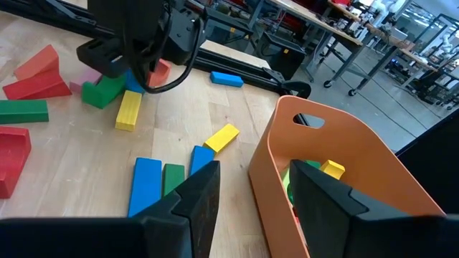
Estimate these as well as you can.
Which side of the fingers is the yellow block @ (126, 118) on, and how far over? Say it as you would aloud.
Left by fifteen centimetres.
Which one's closer to my fingers, the green block @ (19, 111) or the red block @ (15, 138)?
The red block.
Forward distance along the approach axis, fingertips to the yellow block @ (126, 118)? Say it as you would aloud.
Nineteen centimetres.
